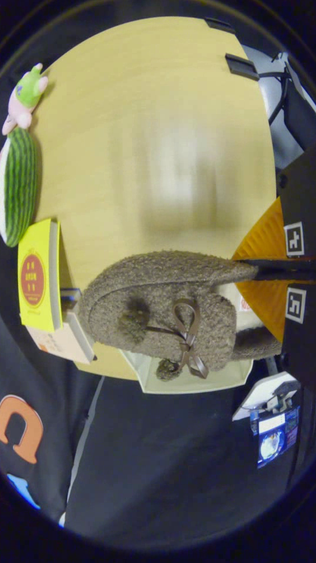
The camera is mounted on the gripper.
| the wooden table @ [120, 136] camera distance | 286 mm. |
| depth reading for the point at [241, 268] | 113 mm. |
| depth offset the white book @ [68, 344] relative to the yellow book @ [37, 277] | 81 mm. |
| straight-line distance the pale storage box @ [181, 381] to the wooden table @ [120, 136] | 551 mm. |
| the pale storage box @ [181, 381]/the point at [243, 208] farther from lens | The pale storage box @ [181, 381]. |
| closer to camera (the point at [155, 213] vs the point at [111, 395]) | The point at [155, 213]. |
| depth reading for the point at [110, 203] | 367 mm. |
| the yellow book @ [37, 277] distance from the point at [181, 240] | 403 mm. |
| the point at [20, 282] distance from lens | 404 mm. |
